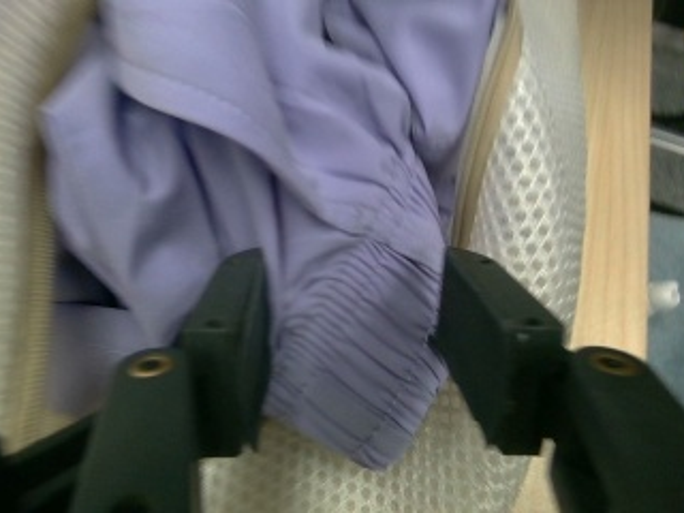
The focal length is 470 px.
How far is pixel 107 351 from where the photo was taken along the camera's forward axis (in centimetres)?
9.4

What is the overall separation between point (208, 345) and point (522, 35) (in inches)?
3.55

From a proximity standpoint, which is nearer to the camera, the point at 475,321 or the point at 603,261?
the point at 475,321

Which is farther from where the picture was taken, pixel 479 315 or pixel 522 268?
pixel 522 268

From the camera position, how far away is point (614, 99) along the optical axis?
0.215 metres

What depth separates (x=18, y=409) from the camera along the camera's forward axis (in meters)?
0.086

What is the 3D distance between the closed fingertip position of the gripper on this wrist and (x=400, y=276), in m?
0.020

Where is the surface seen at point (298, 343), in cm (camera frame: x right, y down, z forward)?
(-0.9, 1.8, 9.4)

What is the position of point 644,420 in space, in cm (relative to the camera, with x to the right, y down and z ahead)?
(3.6, 2.0, 5.8)

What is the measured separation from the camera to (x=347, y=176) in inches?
3.83

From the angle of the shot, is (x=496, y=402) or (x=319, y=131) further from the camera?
(x=319, y=131)

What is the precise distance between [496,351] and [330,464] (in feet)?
0.191

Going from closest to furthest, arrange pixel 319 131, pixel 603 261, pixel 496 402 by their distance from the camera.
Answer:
pixel 496 402
pixel 319 131
pixel 603 261

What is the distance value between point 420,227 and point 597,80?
0.564 feet

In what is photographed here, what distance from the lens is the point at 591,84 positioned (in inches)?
8.55

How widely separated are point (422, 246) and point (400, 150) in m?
0.022

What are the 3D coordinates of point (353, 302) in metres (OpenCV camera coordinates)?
(0.002, 0.009, 0.094)

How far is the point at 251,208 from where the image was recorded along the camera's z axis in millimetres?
93

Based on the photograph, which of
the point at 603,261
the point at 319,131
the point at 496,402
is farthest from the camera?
the point at 603,261

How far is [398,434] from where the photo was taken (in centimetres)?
9.7

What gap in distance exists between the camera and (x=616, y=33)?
236 mm

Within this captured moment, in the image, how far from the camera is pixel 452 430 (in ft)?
0.340

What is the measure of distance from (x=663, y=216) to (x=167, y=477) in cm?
31.7

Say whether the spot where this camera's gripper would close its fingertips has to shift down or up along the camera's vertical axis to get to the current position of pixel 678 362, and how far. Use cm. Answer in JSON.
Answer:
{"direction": "down", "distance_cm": 4.2}

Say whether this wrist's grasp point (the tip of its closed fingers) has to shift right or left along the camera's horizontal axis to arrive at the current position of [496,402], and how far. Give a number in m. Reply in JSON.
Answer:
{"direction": "right", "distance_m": 0.022}

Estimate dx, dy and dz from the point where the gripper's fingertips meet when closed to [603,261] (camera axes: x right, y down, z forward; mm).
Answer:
(93, -6, 60)

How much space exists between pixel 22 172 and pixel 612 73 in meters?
0.241
